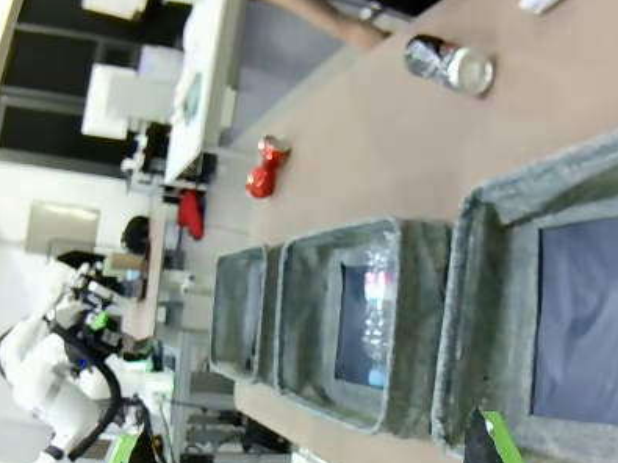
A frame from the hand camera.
the surface at (240, 307) to the surface at (520, 362) straight line: 732 mm.
the surface at (141, 91) depth (from camera): 4922 mm.
dist the surface at (424, 312) to the surface at (215, 216): 4274 mm.
deeper object, the surface at (215, 216) vs the surface at (579, 388): The surface at (215, 216).
the surface at (183, 393) range from camera: 2232 mm.
line length the surface at (183, 393) to the surface at (141, 91): 3459 mm.
the surface at (424, 312) vs the surface at (520, 362) nearer camera: The surface at (520, 362).
distance camera to the surface at (240, 307): 1113 mm.
